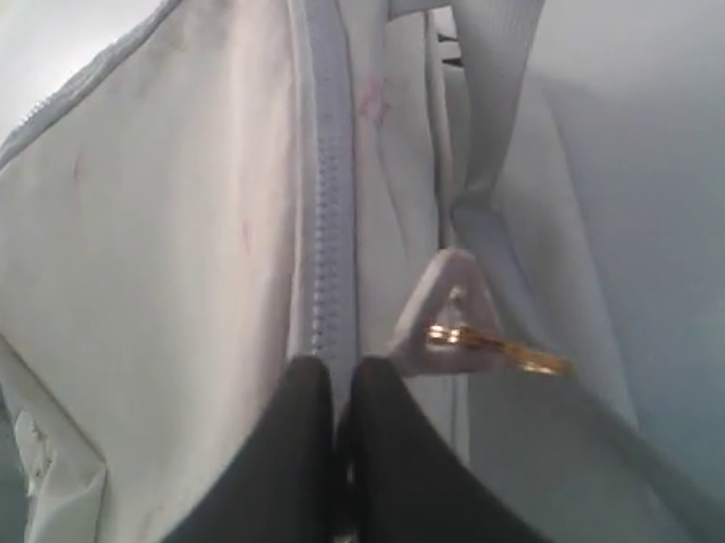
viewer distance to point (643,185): 278 mm
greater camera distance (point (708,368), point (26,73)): point (26,73)
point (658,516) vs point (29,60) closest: point (658,516)
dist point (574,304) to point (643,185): 49 mm
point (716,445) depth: 234 mm
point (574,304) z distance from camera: 270 mm
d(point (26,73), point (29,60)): 17 mm
